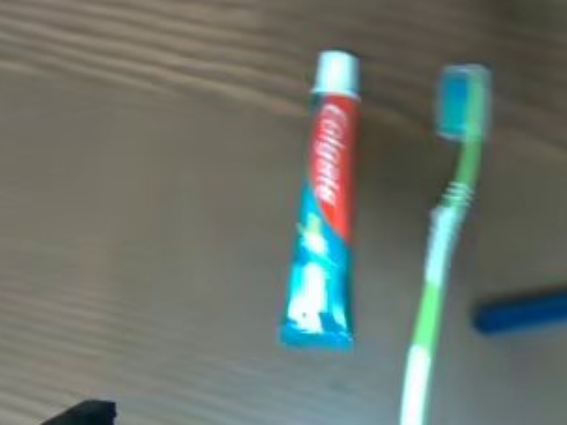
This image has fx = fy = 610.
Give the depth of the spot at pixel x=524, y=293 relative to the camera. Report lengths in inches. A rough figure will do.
Its depth is about 11 inches.
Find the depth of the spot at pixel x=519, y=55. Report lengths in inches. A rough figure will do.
12 inches from the camera.
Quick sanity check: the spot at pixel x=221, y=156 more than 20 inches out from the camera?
no
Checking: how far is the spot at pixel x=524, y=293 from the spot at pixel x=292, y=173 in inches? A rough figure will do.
5 inches
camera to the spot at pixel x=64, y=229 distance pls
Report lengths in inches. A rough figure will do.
Depth: 13 inches.
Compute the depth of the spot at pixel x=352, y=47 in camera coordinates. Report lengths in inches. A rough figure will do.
Close to 13 inches.
